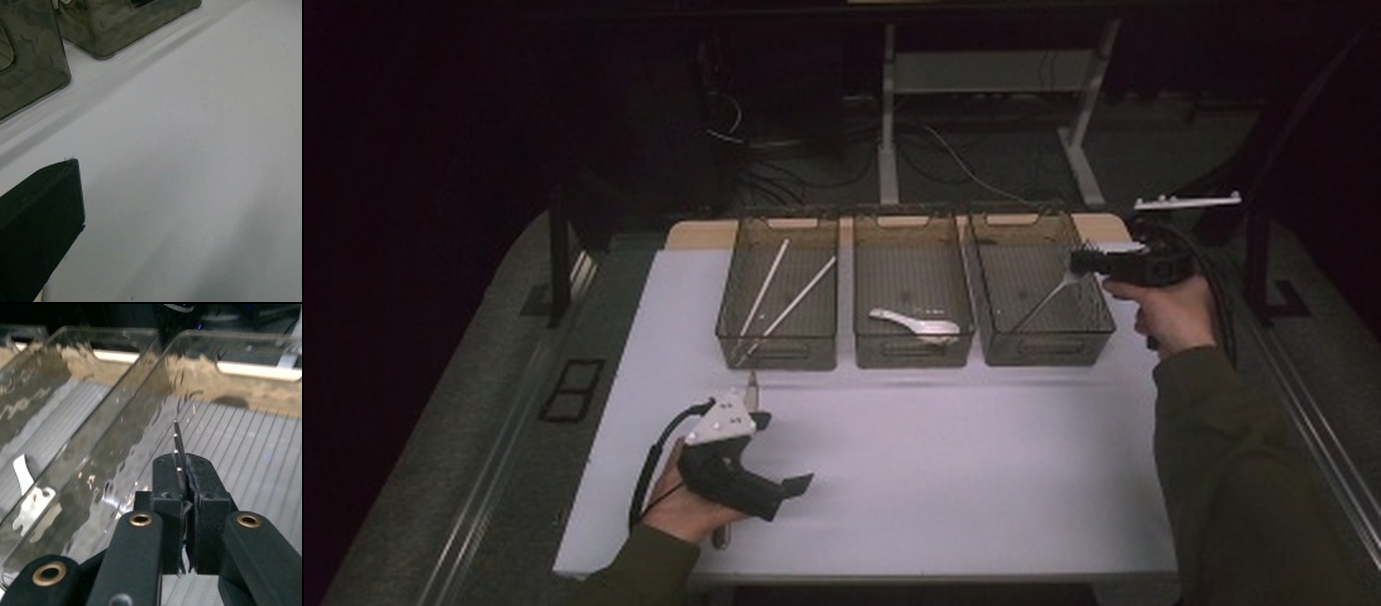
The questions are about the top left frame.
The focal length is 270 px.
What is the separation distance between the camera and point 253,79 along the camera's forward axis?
0.728ft

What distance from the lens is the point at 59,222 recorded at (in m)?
0.078

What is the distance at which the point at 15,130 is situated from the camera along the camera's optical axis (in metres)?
0.189

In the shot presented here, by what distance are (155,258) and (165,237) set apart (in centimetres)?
1.2

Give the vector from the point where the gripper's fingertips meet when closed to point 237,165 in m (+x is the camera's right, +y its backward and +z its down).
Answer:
(0.029, -0.059, 0.002)

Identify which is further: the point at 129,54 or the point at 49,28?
the point at 129,54

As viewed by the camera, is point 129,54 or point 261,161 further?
point 129,54

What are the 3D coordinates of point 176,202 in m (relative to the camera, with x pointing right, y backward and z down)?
(0.015, -0.155, 0.030)

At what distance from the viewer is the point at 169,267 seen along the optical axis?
13.4cm

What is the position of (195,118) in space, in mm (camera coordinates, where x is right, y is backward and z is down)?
(33, -195, -23)

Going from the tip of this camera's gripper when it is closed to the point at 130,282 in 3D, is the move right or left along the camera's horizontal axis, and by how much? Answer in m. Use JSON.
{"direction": "left", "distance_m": 0.036}

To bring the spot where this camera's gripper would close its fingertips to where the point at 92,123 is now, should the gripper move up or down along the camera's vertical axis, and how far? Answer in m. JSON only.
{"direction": "up", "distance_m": 0.026}

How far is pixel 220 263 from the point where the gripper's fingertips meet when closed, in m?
0.056

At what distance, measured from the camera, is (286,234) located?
5.58 inches

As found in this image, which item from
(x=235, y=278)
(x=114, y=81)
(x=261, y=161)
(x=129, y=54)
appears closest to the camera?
(x=235, y=278)

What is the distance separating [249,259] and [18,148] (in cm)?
14.9

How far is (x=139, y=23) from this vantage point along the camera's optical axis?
0.236 meters

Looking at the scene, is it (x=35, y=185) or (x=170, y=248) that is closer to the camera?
(x=35, y=185)

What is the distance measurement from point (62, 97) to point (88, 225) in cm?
10.2

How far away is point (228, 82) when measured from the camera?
21.9 cm

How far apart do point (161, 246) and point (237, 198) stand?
0.171 feet

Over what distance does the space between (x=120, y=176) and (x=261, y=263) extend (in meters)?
0.092

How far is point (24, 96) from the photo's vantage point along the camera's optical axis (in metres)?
0.192

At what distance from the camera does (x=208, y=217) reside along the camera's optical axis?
0.150 m

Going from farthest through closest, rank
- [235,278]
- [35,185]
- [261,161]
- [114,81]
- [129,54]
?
[129,54] > [114,81] > [261,161] > [235,278] > [35,185]

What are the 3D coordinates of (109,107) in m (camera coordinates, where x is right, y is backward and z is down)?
(-0.028, -0.201, -0.031)

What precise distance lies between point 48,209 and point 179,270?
0.084 metres
